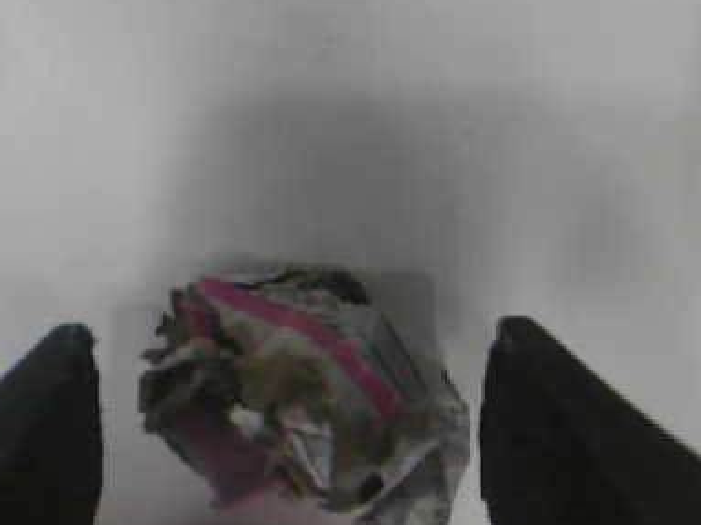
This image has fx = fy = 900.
Looking at this photo, what's the depth of the crumpled paper ball at x=302, y=405? The crumpled paper ball at x=302, y=405 sits about 105 mm away.
